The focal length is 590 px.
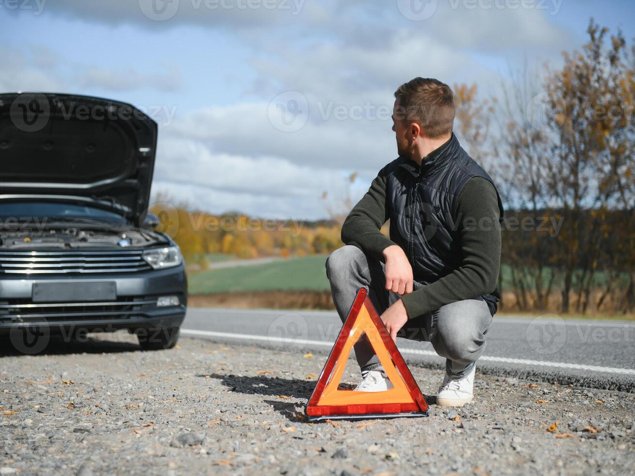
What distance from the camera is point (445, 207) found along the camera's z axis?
305 centimetres

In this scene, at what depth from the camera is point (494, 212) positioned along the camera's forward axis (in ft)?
9.65

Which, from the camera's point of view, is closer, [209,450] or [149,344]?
[209,450]

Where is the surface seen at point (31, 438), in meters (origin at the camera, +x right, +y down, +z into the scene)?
(-1.29, 0.91, 2.69)

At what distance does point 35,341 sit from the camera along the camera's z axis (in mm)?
5655

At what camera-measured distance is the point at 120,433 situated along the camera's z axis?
2.72 meters

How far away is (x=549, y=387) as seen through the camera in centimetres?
380

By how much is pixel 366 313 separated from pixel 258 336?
5.00 m

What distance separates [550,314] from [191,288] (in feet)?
93.4

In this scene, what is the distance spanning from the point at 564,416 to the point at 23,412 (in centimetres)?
286

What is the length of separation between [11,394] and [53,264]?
5.41 ft

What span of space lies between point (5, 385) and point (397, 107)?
316 cm

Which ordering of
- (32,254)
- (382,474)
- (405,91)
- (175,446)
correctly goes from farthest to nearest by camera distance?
(32,254) → (405,91) → (175,446) → (382,474)

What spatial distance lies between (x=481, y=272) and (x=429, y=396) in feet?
3.37

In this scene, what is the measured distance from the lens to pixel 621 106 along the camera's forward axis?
12657 mm

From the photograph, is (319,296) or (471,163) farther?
(319,296)

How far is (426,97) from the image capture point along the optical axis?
304 centimetres

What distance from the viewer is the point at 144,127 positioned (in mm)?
6085

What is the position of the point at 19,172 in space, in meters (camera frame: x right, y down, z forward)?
(-3.10, -0.68, 6.18)

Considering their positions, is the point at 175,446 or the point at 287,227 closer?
the point at 175,446

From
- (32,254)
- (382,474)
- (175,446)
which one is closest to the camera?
(382,474)

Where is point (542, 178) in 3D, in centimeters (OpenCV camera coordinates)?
(523, -138, 1372)

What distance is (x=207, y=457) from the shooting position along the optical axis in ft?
7.66
